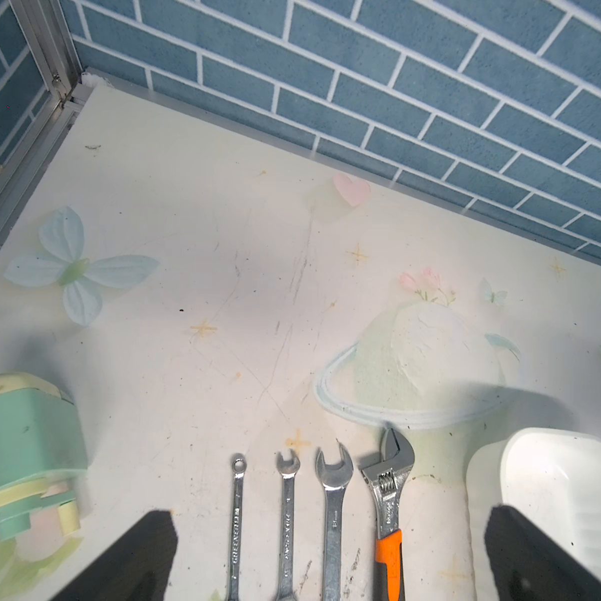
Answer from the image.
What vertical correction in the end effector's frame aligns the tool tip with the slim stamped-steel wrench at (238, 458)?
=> The gripper should go 14.6 centimeters down.
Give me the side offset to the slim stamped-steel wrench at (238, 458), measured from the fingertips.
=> Estimate: 8.0 centimeters left.
